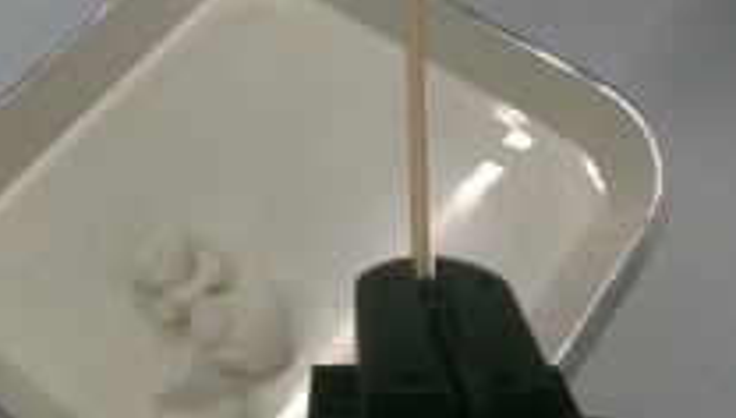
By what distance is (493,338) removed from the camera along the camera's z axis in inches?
3.45

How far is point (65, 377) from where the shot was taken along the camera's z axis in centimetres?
17.7

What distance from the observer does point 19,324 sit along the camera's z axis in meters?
0.18

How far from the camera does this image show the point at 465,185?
20.4cm

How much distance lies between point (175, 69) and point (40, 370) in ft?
0.30

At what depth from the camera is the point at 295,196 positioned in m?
0.20

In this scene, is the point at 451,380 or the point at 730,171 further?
the point at 730,171

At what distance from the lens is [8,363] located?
0.18 m

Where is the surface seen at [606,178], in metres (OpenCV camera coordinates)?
(0.062, -0.007, 0.203)

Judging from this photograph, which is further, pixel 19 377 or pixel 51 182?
pixel 51 182

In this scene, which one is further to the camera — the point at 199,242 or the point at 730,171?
the point at 730,171

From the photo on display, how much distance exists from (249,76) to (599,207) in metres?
0.10

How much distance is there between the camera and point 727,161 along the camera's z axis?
21.1 cm

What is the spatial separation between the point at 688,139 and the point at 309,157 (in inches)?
4.06

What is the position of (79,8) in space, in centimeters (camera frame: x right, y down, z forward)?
(-8.7, -6.0, 23.6)

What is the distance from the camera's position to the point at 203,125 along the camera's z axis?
213 mm

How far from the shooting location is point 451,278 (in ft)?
0.34

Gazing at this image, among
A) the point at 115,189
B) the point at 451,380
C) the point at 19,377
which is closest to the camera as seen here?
the point at 451,380

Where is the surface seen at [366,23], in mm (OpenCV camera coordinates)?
(-1, -53, 229)

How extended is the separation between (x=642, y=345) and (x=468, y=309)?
0.350 feet

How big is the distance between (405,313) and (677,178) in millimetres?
139

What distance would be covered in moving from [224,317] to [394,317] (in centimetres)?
8.9

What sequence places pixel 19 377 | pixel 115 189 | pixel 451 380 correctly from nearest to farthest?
pixel 451 380
pixel 19 377
pixel 115 189
